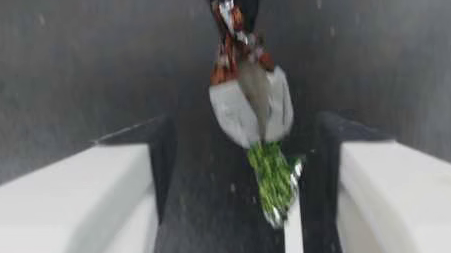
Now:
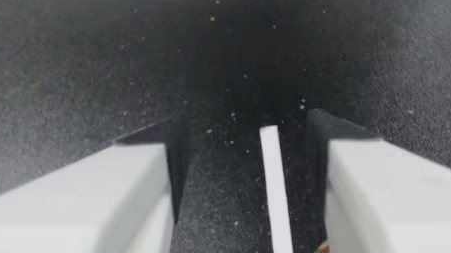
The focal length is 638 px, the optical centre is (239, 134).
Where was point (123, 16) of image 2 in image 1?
[157, 71]
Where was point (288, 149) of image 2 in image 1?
[309, 206]
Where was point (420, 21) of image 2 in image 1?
[438, 95]
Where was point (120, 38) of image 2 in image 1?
[153, 91]
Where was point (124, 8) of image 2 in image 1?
[159, 63]
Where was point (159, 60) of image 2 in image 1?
[189, 114]
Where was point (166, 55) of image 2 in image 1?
[196, 110]
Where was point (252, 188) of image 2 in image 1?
[273, 241]
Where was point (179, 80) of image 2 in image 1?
[208, 134]
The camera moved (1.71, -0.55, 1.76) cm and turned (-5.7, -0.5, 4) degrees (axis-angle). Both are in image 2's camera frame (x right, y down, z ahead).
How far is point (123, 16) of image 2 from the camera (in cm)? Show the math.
In image 1: (157, 71)
Lens distortion: small
Corrected for the turn = (157, 71) rotated by (5.7, 0.5, -4) degrees = (155, 12)
Shift in x = 155 - 123 = 32 px
Pixels from centre = 155 - 239 = -84 px
Depth = (focal length * move right - pixels from centre * move ahead) / shift = (638 * 1.71 - (-84) * 1.76) / 32 = (1090.98 - (-147.84)) / 32 = 1238.82 / 32 = 38.7 cm
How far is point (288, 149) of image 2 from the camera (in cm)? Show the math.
In image 1: (309, 206)
Lens distortion: small
Corrected for the turn = (309, 206) rotated by (5.7, 0.5, -4) degrees = (317, 137)
Shift in x = 317 - 288 = 29 px
Pixels from centre = 317 - 239 = 78 px
Depth = (focal length * move right - pixels from centre * move ahead) / shift = (638 * 1.71 - 78 * 1.76) / 29 = (1090.98 - 137.28) / 29 = 953.7 / 29 = 32.9 cm
